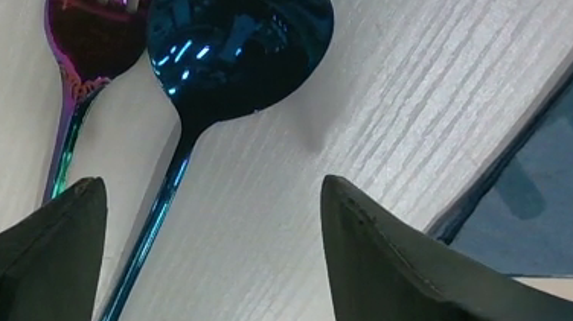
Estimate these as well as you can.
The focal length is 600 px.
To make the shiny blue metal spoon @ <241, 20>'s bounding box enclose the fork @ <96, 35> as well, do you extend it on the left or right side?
Left

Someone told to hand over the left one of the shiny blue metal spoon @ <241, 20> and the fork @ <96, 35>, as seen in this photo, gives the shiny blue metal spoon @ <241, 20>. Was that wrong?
Yes

